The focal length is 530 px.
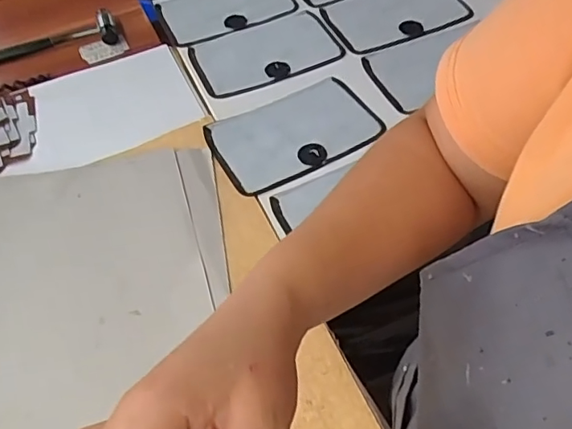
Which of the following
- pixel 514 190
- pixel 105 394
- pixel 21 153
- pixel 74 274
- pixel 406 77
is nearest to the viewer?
pixel 514 190

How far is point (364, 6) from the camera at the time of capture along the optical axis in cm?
88.1

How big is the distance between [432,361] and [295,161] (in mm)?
461

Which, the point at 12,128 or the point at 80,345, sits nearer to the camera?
the point at 80,345

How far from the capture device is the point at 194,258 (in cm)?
62.3

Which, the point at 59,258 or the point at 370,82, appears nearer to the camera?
the point at 59,258

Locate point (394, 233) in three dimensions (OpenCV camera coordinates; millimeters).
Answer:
(62, 11, 302)

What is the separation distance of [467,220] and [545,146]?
0.132 m

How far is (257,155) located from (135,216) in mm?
175

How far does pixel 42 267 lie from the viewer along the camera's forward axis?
24.24 inches

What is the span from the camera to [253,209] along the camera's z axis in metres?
0.645

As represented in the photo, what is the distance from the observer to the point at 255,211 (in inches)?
25.37

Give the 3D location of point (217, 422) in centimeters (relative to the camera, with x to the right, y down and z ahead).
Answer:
(-2.6, 8.0, 20.3)

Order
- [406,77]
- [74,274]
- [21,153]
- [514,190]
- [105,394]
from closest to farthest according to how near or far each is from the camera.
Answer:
[514,190] < [105,394] < [74,274] < [21,153] < [406,77]

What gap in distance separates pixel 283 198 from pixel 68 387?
1.044 ft

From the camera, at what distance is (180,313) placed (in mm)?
585

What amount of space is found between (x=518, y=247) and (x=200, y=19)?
760 millimetres

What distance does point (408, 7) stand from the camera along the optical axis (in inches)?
34.78

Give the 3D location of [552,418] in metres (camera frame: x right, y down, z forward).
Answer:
(0.093, 0.071, 0.184)

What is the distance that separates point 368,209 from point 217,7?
689 mm

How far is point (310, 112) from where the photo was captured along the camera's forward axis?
28.83 inches

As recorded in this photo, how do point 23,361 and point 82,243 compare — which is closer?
point 23,361

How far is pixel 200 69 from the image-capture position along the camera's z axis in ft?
2.603
